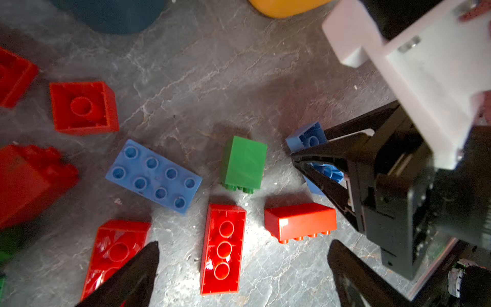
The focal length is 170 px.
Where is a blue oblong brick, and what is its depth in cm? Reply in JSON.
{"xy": [154, 175], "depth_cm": 13.6}
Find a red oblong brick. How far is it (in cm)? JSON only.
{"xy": [223, 249], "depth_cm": 15.0}
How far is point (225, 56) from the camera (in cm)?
17.9
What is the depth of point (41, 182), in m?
0.107
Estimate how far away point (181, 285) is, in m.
0.156
